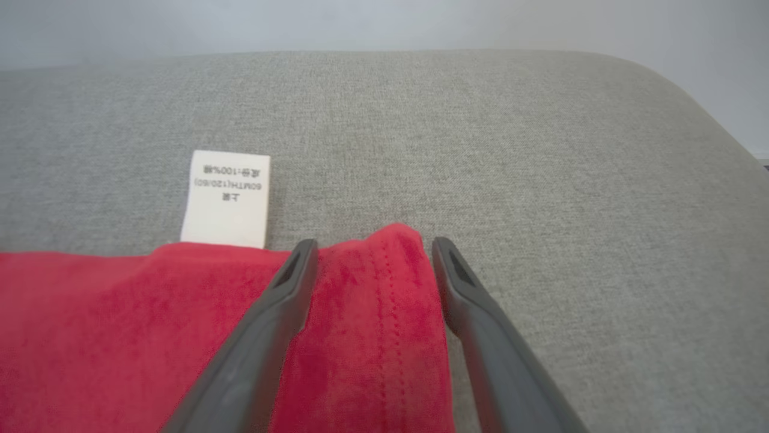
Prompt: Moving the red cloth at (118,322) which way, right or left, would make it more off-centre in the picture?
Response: Left.

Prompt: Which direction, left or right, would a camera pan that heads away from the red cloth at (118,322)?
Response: Right.

